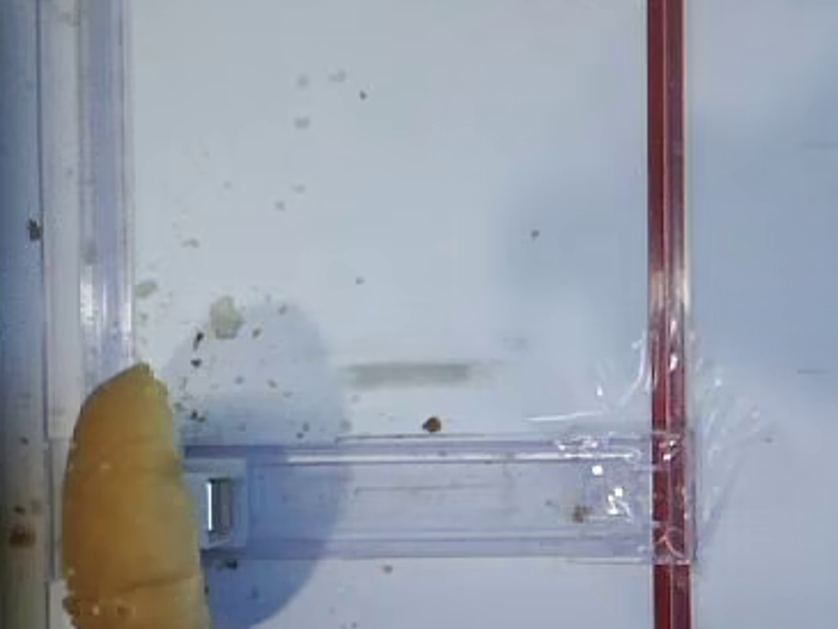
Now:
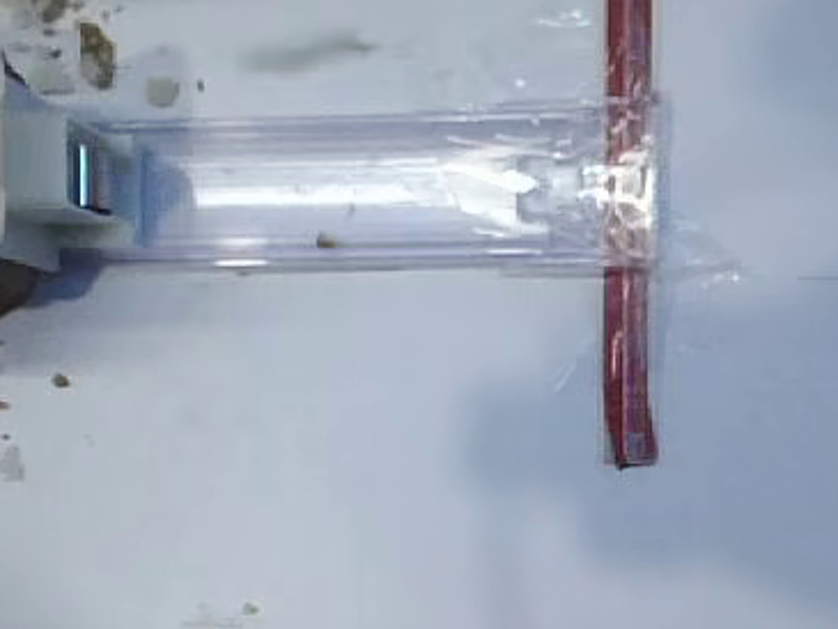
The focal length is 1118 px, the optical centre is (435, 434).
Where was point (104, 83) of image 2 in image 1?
out of view
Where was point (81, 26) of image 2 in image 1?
out of view
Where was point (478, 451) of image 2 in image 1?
out of view
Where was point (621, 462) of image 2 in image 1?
out of view
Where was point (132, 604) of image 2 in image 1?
out of view
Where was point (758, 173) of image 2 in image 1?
out of view
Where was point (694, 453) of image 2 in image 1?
out of view
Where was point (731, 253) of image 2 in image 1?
out of view
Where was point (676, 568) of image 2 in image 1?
out of view
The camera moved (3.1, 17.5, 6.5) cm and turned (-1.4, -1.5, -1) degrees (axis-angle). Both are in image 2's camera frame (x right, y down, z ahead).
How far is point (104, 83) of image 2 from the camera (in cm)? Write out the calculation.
Match in image 1: out of view, so can't triangulate
Estimated depth ≈ 27.2 cm
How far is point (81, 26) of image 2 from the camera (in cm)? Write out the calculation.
Match in image 1: out of view, so can't triangulate
Estimated depth ≈ 27.2 cm
